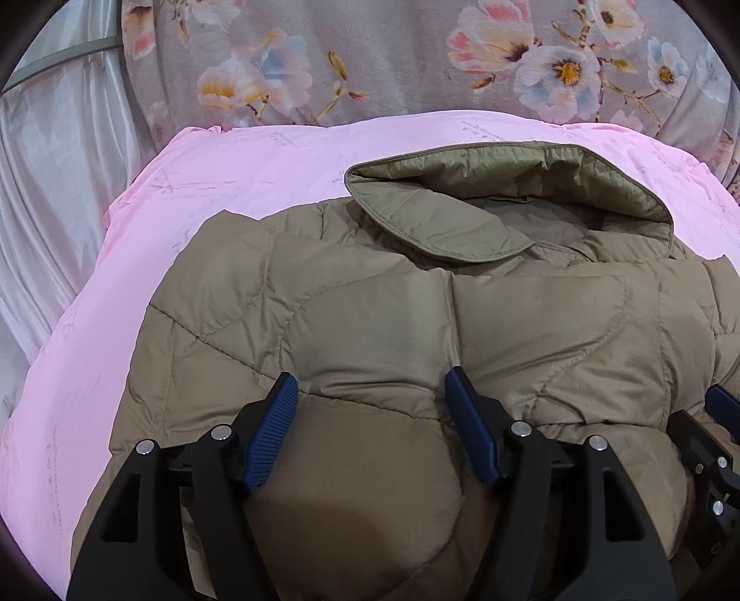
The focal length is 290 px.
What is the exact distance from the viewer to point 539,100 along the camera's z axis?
0.399 metres

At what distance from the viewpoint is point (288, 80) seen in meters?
0.426

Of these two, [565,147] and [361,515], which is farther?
[565,147]

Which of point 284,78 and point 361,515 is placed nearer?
point 361,515

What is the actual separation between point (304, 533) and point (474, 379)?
0.286ft

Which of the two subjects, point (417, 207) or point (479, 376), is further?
point (417, 207)

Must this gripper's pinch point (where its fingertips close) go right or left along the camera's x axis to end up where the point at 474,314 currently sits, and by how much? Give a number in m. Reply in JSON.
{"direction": "right", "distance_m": 0.046}

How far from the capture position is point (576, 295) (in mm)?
99

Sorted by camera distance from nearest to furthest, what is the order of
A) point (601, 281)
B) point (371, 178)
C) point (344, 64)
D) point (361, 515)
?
point (361, 515) → point (601, 281) → point (371, 178) → point (344, 64)

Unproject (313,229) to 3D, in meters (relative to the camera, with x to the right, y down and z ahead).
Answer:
(-0.040, -0.051, 0.198)

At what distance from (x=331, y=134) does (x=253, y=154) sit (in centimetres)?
15.1

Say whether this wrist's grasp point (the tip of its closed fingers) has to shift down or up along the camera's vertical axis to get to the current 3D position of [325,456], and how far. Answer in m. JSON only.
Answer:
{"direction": "down", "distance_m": 0.022}

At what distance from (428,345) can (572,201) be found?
0.194 metres

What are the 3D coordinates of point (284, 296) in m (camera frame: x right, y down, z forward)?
(-0.041, -0.002, 0.134)

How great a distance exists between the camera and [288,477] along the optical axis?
8.3cm

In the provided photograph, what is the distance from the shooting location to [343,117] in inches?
19.65

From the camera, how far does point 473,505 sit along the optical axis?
7.0 centimetres

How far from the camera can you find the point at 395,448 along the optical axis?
93 mm

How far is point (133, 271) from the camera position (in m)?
0.261

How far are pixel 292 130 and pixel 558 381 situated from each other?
1.844 feet

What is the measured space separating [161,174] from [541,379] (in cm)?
57.0

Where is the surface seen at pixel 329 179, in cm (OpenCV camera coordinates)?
(-5.0, -15.2, 33.4)

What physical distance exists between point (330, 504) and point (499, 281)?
11.5 cm

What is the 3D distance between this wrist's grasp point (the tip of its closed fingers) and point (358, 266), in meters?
0.052

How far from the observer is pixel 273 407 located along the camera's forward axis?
0.085 metres

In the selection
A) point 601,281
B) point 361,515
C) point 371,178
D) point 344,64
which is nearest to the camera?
point 361,515

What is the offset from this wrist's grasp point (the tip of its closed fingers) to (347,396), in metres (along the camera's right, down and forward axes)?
(-0.009, 0.005, -0.019)
